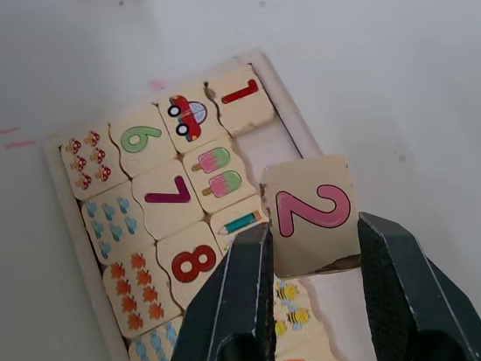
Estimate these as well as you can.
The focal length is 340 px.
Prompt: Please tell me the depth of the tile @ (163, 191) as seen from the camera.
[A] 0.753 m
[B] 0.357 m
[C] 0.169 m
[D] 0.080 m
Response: C

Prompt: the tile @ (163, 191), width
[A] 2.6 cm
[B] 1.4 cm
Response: A

